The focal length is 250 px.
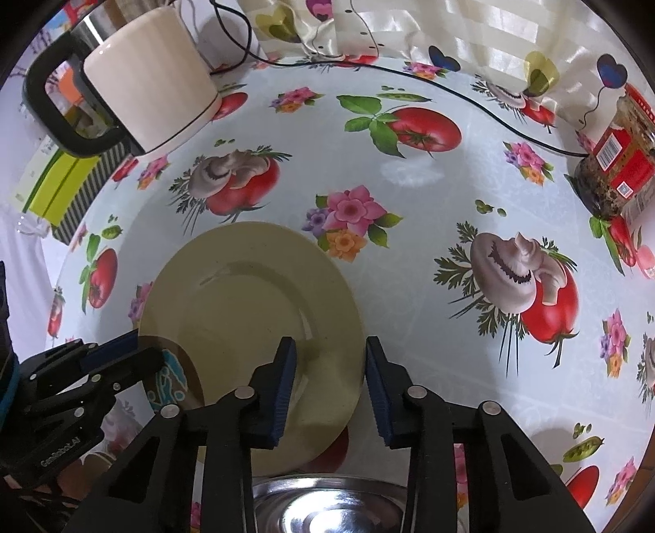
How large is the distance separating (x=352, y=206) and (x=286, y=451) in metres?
0.150

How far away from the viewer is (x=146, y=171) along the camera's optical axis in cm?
22.9

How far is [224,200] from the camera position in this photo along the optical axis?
0.183m

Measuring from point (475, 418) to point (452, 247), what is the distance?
0.106 metres

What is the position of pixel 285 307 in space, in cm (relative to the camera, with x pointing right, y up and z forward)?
(-2.2, -1.5, 13.2)

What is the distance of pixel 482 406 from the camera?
0.063 metres

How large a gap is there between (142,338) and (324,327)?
127 millimetres

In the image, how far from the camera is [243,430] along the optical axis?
2.46 inches

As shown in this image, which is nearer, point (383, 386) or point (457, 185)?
point (383, 386)

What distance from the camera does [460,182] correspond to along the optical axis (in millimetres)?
155

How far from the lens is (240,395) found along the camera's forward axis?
0.073 m

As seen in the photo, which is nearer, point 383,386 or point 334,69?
point 383,386

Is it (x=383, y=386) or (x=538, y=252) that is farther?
(x=538, y=252)

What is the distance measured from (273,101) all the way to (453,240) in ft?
0.785

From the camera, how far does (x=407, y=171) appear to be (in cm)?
16.5

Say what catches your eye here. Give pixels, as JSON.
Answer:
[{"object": "steel bowl", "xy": [328, 509]}]

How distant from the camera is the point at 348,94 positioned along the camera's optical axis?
0.210m

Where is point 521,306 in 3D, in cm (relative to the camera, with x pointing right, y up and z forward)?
(12.1, -1.7, 12.1)
